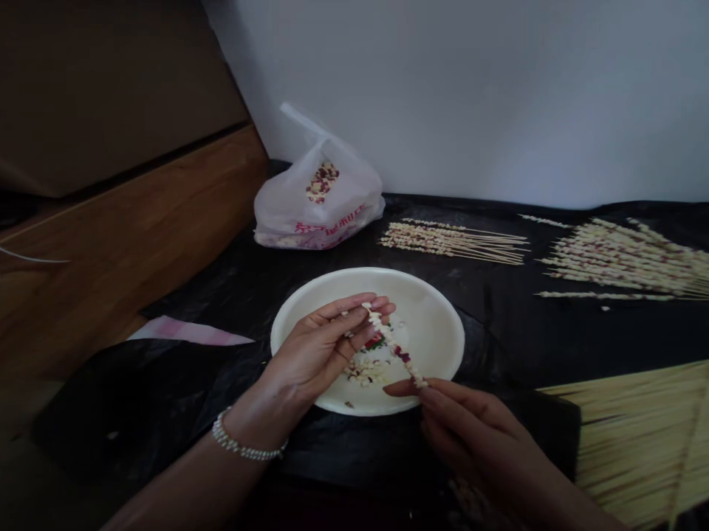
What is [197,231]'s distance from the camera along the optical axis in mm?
411

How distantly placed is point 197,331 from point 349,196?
34.0 centimetres

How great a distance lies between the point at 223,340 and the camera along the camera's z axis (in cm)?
32.2

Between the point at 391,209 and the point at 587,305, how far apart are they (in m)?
0.40

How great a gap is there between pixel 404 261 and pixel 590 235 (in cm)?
33.2

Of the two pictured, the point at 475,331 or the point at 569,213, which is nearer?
the point at 475,331

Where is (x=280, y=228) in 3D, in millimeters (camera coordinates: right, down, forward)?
(-123, -82, 389)

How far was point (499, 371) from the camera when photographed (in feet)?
0.86

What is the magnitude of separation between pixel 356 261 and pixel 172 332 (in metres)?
0.32

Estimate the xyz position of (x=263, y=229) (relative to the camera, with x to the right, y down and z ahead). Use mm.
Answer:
(-159, -82, 408)

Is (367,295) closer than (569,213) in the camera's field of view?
Yes

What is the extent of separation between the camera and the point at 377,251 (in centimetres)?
43.7

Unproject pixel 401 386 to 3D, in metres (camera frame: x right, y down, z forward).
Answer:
(0.041, 0.139, 0.196)

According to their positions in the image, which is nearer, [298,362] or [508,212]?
[298,362]

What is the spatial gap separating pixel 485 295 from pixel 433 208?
282 mm

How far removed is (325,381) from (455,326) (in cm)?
15.6

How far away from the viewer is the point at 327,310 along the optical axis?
242mm

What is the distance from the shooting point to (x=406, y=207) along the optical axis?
0.52m

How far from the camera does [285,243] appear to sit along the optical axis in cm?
42.8

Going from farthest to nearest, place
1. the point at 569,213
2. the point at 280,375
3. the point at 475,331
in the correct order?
the point at 569,213
the point at 475,331
the point at 280,375

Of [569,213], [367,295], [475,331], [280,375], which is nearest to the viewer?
[280,375]

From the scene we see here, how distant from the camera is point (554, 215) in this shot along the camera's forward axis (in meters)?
0.47

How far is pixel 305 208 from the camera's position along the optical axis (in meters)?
0.34
